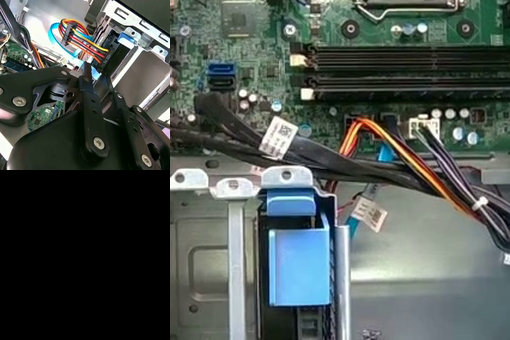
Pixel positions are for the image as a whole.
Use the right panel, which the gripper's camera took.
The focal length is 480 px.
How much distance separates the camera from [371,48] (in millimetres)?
302

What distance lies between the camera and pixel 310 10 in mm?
303

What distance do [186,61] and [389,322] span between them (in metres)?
0.218

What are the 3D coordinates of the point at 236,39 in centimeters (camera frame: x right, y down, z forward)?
(-6.6, -8.3, 29.7)

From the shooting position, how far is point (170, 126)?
283mm

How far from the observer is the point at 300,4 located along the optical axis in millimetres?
302

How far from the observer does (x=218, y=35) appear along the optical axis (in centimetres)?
29.5

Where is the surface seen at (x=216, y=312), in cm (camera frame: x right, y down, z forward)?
(-8.2, 9.4, 30.5)

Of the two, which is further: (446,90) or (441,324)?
(441,324)

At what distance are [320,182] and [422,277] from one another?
11.9cm

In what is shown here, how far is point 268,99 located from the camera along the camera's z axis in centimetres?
29.7

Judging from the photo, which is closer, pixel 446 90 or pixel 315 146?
pixel 315 146

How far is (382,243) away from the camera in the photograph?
0.325 meters

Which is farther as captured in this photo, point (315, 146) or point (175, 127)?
point (175, 127)

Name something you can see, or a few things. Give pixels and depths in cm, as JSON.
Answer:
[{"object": "disk", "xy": [300, 262], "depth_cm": 16.1}]

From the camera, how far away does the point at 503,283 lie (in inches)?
13.16

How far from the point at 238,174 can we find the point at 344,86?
0.290ft

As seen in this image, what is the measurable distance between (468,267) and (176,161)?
0.209 meters
